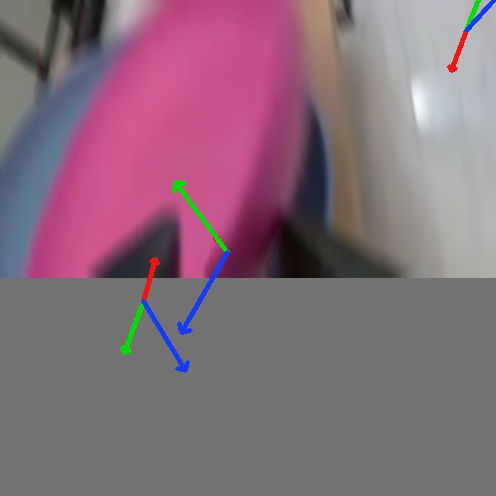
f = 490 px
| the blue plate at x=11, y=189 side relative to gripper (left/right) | Left. |
